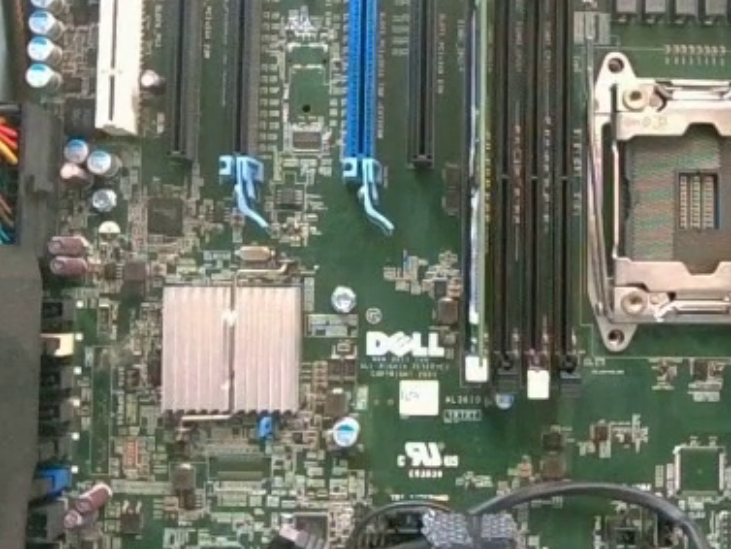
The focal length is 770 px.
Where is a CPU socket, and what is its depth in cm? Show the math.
Location: (699, 187)
Endpoints: (697, 322), (700, 79)
Size in pixels = √((700 - 697)² + (322 - 79)²) = 243 px
Physical size ≈ 8.4 cm
Distance from the camera = focal length · physical size / size in pixels = 770 · 8.4 / 243 = 26.6 cm
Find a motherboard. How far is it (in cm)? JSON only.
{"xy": [505, 119], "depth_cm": 26.1}
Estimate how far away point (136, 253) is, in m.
0.260
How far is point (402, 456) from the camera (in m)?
0.259
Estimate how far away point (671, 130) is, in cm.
25.7
